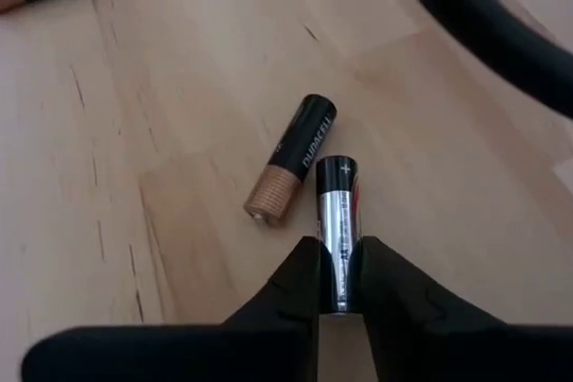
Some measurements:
The battery near (285, 171) is at a depth of 11 cm.
Tip to tip, the battery near (285, 171) measures about 5 cm.
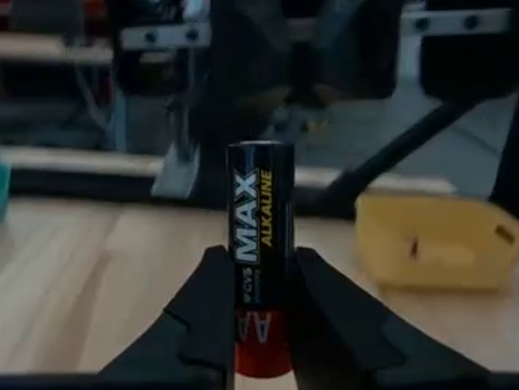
The black battery is at a depth of 10 cm.
Tip to tip, the black battery measures about 3 cm.
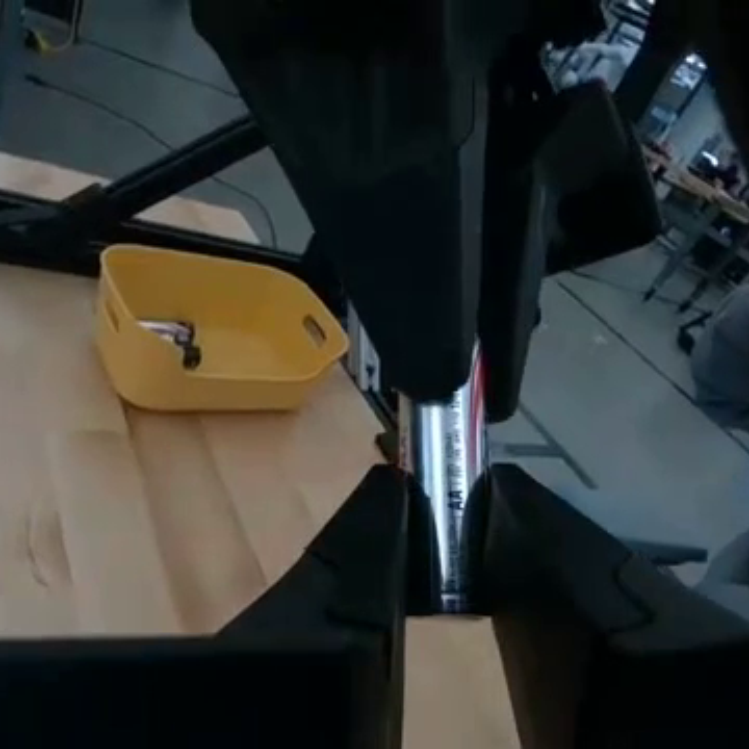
The yellow bin is at a depth of 51 cm.
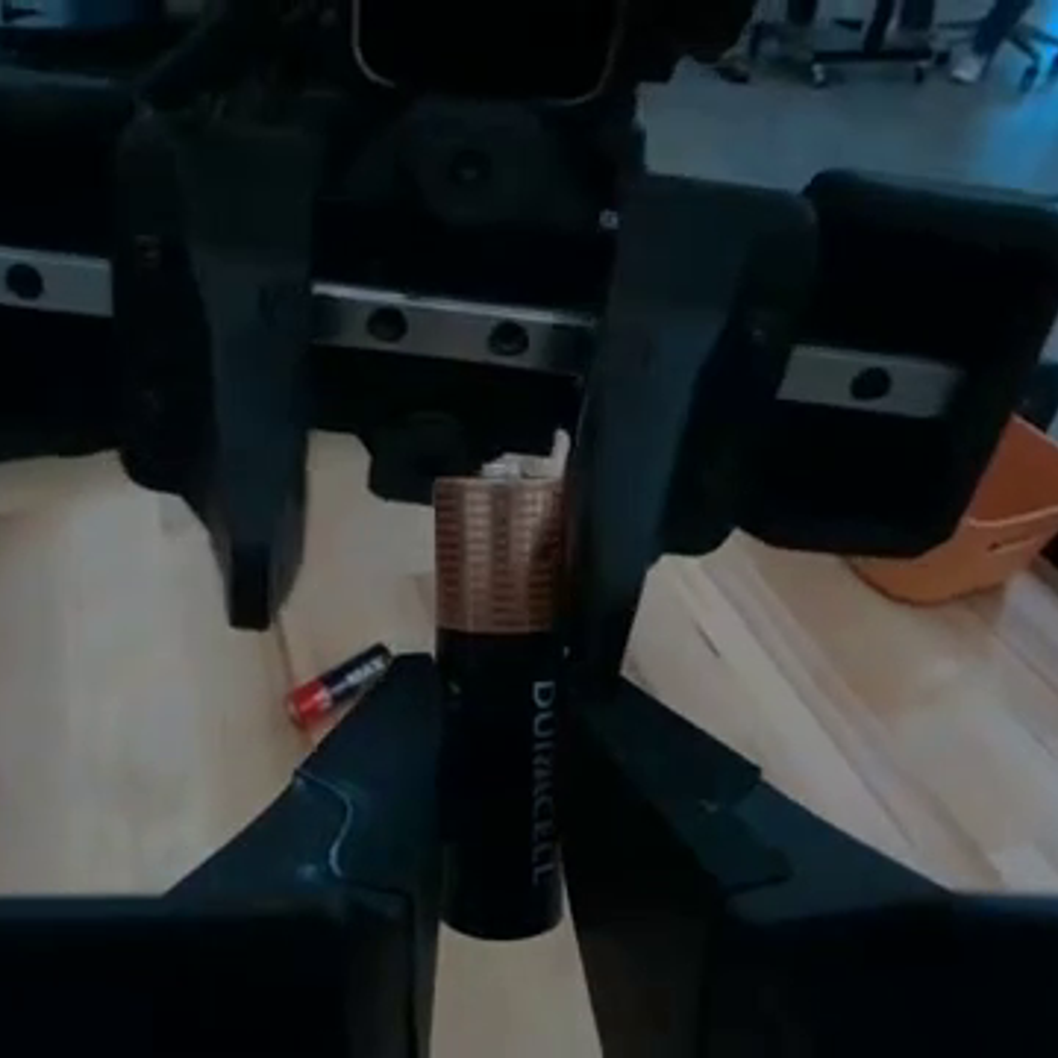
The bin is at a depth of 46 cm.
